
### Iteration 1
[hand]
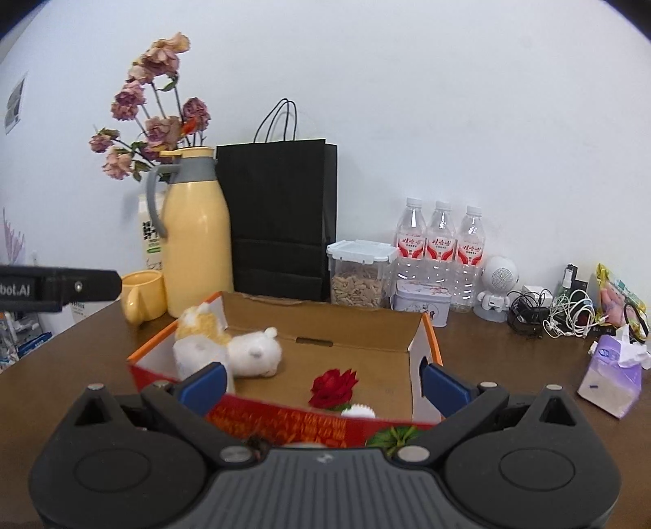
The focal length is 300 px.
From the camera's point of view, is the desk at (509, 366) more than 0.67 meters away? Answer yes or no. no

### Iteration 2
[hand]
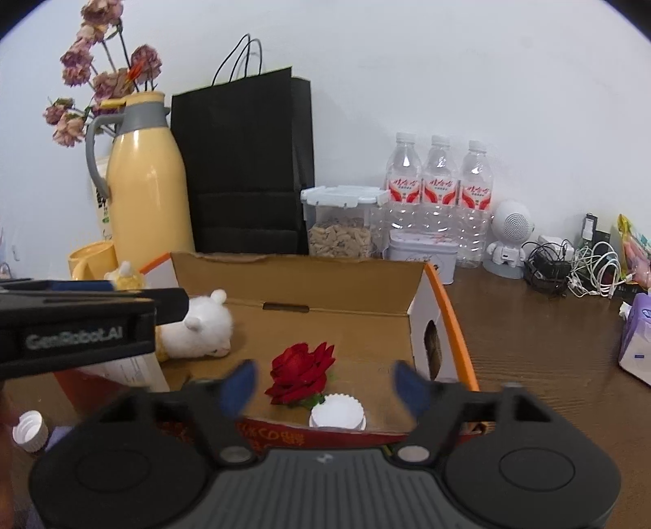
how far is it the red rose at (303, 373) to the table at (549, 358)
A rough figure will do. About 0.27 meters, straight-line.
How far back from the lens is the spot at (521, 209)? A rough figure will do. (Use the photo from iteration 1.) It's 0.55 meters away.
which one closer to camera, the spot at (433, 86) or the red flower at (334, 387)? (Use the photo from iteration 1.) The red flower at (334, 387) is closer to the camera.
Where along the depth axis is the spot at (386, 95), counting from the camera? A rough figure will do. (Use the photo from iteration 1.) About 0.54 meters.
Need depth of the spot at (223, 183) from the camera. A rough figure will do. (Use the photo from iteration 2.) I'd say 0.47 meters.
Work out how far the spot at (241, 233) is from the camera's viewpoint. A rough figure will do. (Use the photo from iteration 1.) Its depth is about 0.61 meters.
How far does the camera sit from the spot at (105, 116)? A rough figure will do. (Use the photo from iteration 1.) It's 0.70 meters away.
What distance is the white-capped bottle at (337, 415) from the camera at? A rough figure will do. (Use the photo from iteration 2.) I'd estimate 0.19 meters.
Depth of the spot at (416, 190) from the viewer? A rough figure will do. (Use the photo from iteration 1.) Maybe 0.60 meters.
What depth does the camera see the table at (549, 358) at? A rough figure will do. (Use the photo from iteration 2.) Roughly 0.27 meters from the viewpoint.
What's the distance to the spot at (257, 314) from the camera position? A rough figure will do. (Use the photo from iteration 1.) It's 0.48 meters away.
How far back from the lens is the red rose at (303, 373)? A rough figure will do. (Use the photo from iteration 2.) About 0.22 meters.
